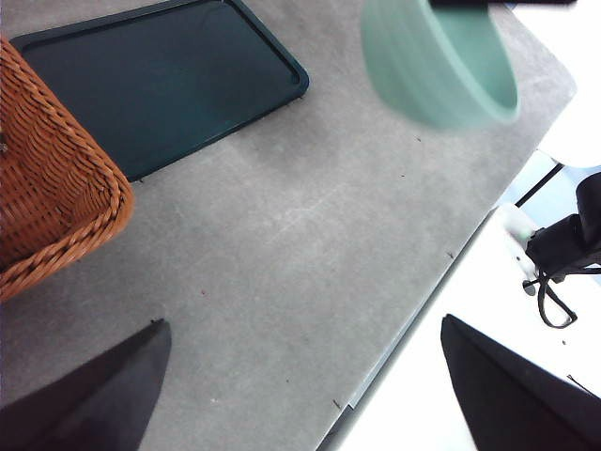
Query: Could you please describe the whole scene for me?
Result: A grey, speckled surface fills most of the view, with part of a woven basket at the left edge and a flat, dark tray with rounded corners near the top. A rounded, open-topped container is near the upper right, next to something black at the top edge. Two dark gripper fingers reach in from the bottom, and black equipment with a cable is visible at the right.
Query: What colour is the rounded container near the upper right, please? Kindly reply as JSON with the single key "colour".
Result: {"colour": "mint green"}
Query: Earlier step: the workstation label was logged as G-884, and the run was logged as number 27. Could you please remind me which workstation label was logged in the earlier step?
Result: The workstation label was logged as G-884.
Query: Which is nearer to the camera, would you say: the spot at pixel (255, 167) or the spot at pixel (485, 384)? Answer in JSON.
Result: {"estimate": "spot at pixel (485, 384)"}
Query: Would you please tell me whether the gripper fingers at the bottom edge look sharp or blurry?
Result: The gripper fingers at the bottom edge look blurry.
